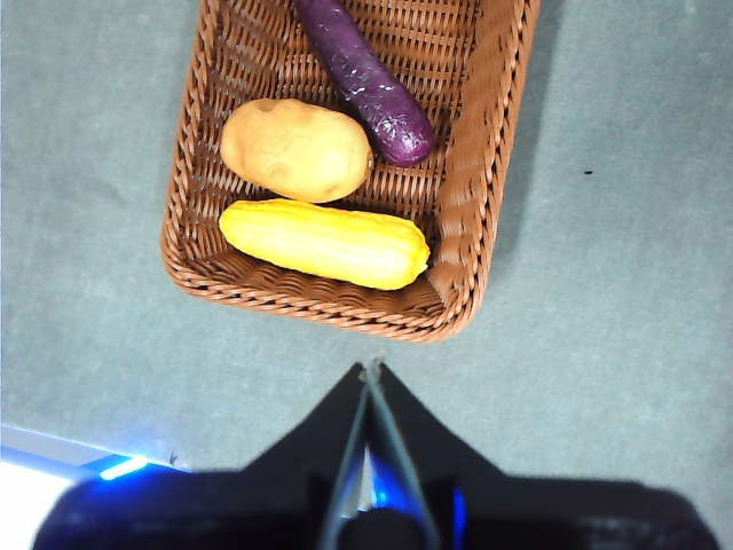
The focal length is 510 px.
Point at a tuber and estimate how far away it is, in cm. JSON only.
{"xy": [296, 149], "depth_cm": 29.1}
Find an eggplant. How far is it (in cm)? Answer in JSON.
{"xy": [365, 79], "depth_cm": 30.5}
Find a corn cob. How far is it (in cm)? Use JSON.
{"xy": [325, 243], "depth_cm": 30.6}
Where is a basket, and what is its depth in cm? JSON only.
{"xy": [472, 189], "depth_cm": 29.8}
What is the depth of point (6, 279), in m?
0.388
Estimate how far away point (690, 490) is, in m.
0.338
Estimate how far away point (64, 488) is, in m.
0.384
